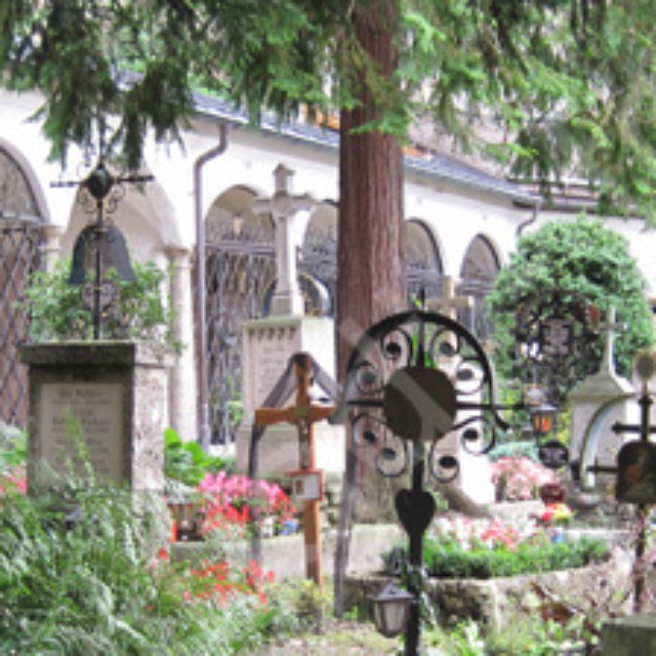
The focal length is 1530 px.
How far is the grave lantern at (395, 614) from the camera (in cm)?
635.9
